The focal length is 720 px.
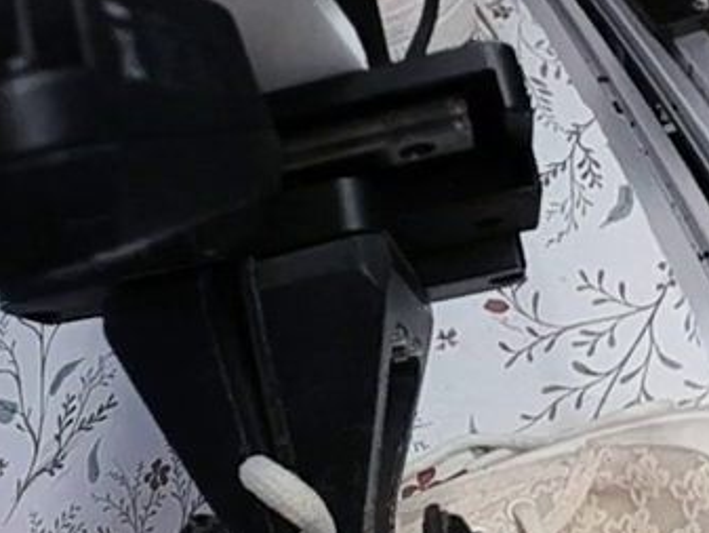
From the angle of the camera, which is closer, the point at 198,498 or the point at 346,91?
the point at 346,91

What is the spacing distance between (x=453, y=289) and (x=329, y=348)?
0.053 metres

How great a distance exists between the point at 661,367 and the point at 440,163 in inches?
7.14

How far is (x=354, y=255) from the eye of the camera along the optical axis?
10.6 centimetres

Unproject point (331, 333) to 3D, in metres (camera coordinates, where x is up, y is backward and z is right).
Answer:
(-0.010, -0.107, -0.003)

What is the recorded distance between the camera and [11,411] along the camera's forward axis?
36.2cm

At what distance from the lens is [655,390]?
258 mm

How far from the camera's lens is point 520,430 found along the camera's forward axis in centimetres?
26.9

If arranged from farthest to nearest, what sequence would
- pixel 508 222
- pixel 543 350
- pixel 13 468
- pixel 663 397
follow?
1. pixel 13 468
2. pixel 543 350
3. pixel 663 397
4. pixel 508 222

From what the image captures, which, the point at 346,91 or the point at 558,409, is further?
the point at 558,409

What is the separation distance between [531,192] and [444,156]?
18mm

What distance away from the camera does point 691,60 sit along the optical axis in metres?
0.356

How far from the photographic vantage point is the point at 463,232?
14.0 cm

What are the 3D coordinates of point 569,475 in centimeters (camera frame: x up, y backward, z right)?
(-6.2, -20.1, 6.3)

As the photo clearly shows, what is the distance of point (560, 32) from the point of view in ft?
1.395

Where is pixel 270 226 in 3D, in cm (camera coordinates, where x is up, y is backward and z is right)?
(0.6, -11.0, -1.3)

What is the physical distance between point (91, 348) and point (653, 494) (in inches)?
11.51

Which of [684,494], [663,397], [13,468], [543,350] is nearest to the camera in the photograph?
[684,494]

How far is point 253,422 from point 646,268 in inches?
9.05

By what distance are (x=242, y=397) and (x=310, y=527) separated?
24 mm

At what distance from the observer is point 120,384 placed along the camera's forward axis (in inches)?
13.81

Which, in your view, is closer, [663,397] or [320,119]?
[320,119]

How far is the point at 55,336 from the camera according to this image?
389mm
